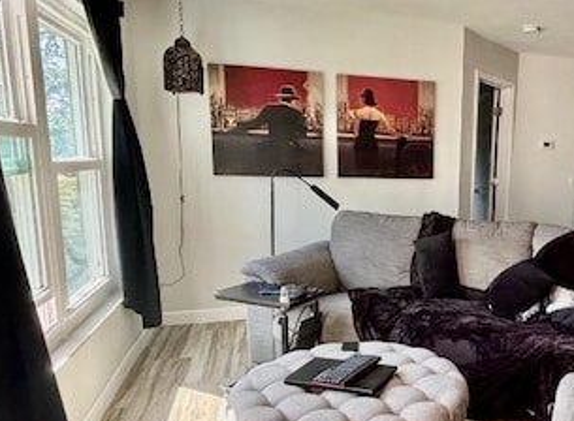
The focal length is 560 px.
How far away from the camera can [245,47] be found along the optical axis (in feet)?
14.8

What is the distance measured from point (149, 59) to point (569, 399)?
3715 mm

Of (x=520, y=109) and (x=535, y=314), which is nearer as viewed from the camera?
(x=535, y=314)

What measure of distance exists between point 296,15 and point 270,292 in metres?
2.37

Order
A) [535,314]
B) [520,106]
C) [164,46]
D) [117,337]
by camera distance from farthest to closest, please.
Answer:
[520,106] → [164,46] → [117,337] → [535,314]

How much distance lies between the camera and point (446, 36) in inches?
186

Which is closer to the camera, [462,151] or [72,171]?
[72,171]

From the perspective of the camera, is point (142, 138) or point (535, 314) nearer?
point (535, 314)

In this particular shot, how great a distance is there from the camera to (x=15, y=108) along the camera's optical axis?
2648mm

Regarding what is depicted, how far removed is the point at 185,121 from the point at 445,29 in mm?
2221

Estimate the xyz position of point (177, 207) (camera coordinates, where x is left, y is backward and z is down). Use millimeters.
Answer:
(774, -4541, 6)

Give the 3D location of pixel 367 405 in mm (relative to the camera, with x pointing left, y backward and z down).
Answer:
(-274, -1833, 665)

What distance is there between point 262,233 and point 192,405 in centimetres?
184

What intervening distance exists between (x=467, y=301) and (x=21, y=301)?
2249mm

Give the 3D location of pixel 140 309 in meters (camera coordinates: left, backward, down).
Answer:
(0.86, -3.63, 0.62)

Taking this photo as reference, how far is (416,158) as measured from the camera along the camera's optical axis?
4743 millimetres

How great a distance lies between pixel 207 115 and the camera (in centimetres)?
451

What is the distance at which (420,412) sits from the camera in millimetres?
1737

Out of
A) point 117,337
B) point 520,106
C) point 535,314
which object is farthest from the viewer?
point 520,106

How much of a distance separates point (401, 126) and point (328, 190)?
2.68 ft

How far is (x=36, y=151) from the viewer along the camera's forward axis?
277 cm

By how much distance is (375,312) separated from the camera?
316 centimetres

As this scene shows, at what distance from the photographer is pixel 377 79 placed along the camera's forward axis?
4643 millimetres
